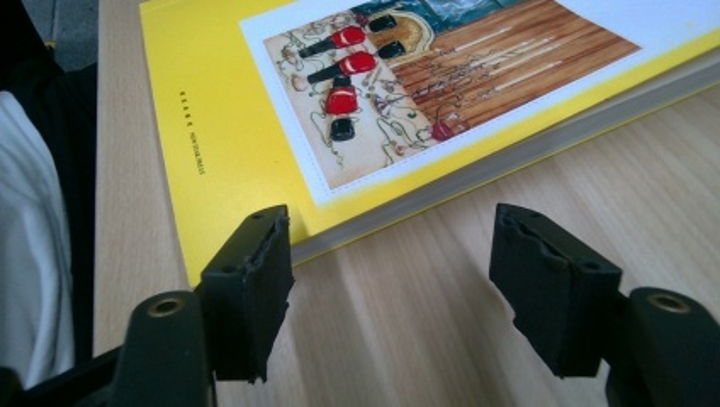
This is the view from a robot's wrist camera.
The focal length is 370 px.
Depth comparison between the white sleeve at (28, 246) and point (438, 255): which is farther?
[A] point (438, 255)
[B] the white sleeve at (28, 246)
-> B
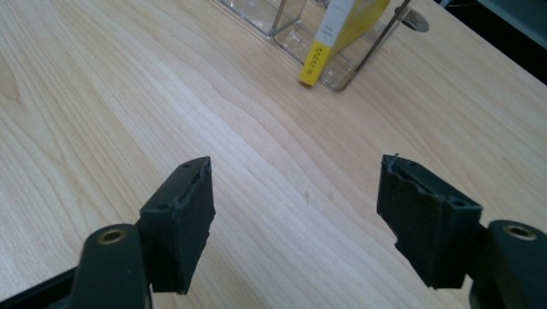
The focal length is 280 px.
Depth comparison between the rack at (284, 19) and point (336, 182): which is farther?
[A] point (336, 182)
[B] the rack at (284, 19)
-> B
